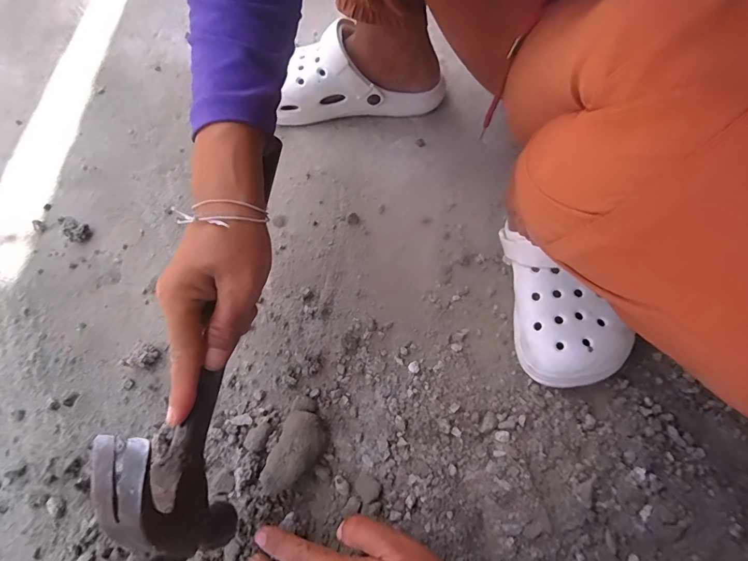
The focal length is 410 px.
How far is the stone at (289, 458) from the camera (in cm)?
33.4
